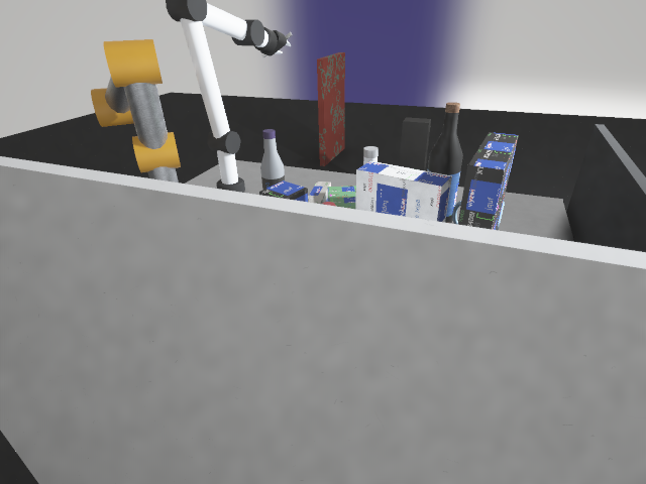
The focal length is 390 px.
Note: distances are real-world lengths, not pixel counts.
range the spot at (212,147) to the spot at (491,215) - 82.1 centimeters.
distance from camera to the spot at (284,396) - 41.2 centimeters.
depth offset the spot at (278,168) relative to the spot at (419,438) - 63.9 centimeters.
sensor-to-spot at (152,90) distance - 85.2 centimeters.
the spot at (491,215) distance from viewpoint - 62.6 centimeters.
